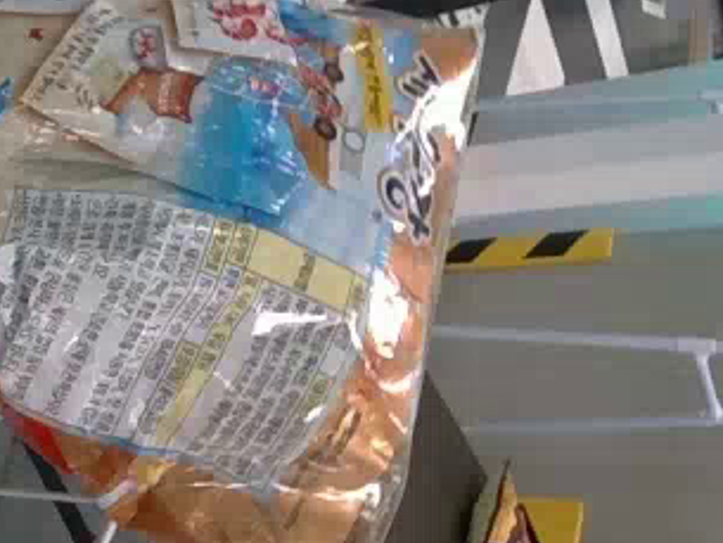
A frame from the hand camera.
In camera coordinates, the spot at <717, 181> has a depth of 0.25 meters.
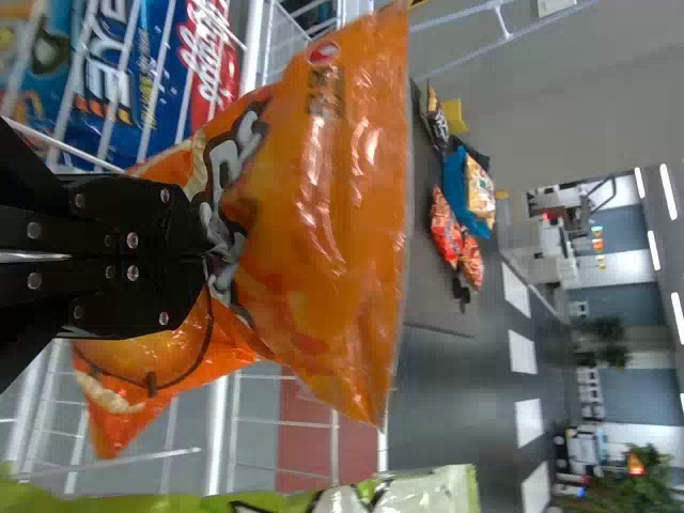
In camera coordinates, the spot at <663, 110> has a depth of 1.48 meters.
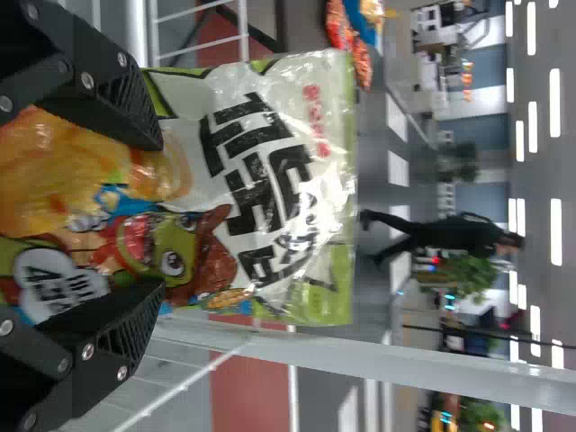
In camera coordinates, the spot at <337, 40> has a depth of 1.15 meters.
